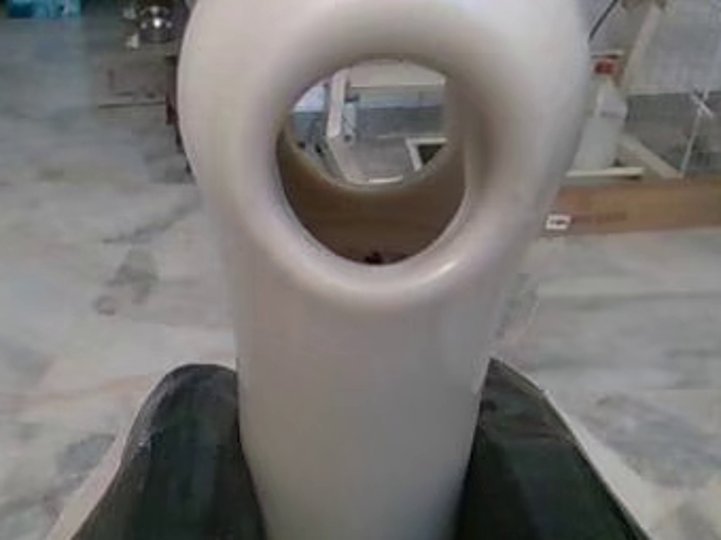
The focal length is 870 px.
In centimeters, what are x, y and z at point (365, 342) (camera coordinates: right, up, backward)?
(0.0, -0.5, -6.4)

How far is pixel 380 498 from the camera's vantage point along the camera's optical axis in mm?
70

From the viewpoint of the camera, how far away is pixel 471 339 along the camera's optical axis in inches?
2.71

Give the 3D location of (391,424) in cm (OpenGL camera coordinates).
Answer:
(0.2, -1.2, -6.7)

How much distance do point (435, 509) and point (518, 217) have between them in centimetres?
2.6

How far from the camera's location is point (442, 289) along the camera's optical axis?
0.064 meters

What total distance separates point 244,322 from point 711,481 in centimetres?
130.0

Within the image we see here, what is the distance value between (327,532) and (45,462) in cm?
119.7

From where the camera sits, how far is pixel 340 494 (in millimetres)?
69

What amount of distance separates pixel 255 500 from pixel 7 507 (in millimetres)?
1141

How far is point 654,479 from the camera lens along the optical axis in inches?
48.29

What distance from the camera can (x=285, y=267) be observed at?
0.063 metres

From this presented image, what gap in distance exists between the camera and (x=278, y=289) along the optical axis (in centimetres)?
6.4

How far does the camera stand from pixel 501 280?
6.9 cm

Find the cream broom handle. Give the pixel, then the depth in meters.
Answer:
(378,358), 0.064 meters
